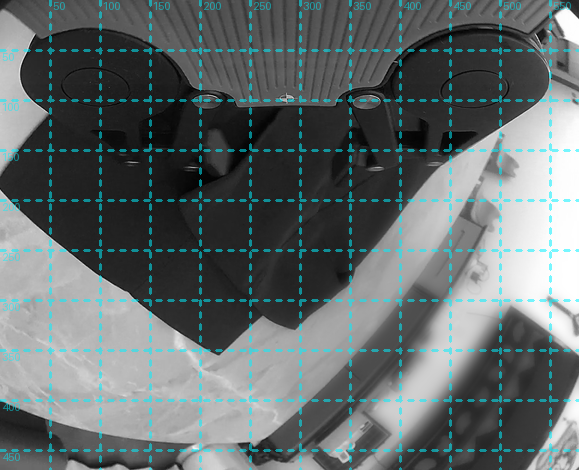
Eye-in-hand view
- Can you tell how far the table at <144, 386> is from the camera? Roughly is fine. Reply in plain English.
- It's 21 cm away.
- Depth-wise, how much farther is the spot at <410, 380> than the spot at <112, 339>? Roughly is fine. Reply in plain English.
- Roughly 124 cm farther from the camera.
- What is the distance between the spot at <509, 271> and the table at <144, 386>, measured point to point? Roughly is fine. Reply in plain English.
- Roughly 219 cm.
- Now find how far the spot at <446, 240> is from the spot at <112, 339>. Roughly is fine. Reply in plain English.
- Roughly 178 cm in a straight line.
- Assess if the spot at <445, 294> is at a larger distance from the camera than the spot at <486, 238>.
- no
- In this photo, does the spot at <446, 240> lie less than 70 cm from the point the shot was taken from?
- no
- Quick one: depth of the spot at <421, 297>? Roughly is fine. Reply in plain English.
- Looks like 136 cm.
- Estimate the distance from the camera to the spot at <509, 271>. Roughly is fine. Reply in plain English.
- That's 152 cm.
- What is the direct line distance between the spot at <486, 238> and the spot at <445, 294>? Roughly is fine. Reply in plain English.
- ~84 cm
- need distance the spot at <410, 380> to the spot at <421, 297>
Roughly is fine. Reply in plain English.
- Straight line: 57 cm.
